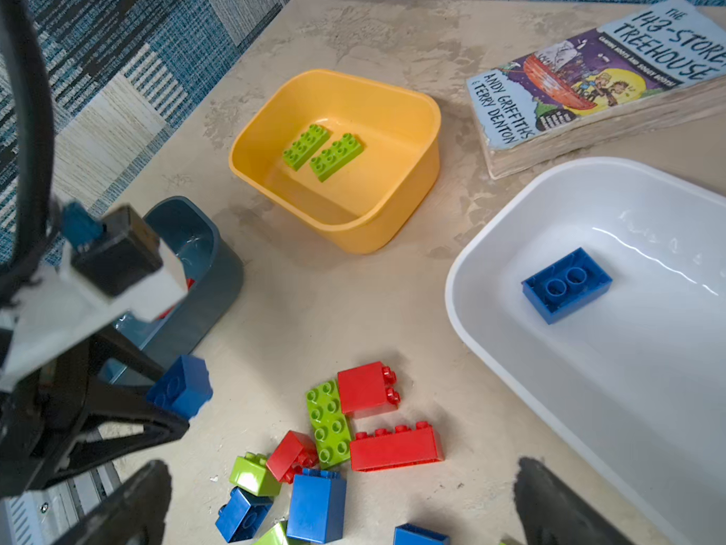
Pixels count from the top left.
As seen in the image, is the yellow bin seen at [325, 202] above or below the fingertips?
Above
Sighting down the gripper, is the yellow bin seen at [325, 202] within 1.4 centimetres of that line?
No
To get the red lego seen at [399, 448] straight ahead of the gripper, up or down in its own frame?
down
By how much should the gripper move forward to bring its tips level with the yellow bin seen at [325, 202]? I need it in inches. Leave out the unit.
14.7
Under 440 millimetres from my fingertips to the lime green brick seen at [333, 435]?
Yes
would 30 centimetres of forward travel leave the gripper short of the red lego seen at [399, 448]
No
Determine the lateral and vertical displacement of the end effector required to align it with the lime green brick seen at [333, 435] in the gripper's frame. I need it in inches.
0.4 left; 6.1 down
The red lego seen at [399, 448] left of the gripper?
No
